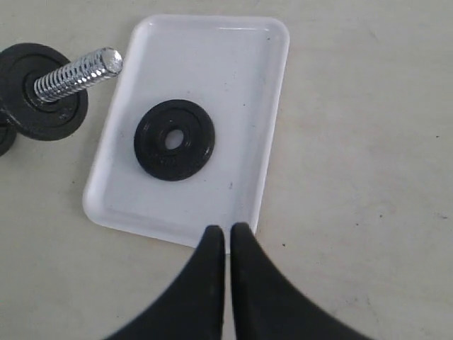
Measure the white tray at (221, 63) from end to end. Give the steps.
Physical size ≈ 26.6 cm
Edge pixels: (165, 239), (205, 16)
Apparent size = √((205 − 165)² + (239 − 16)²) = 227 px
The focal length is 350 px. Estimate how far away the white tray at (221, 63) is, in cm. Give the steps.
Depth = focal length × physical size ÷ apparent size = 350 × 26.6 ÷ 227 = 41.0 cm
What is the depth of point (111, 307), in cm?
35.4
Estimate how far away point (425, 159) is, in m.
0.324
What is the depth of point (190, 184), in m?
0.372
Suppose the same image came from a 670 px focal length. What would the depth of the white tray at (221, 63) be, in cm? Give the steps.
Depth = focal length × physical size ÷ apparent size = 670 × 26.6 ÷ 227 = 78.5 cm
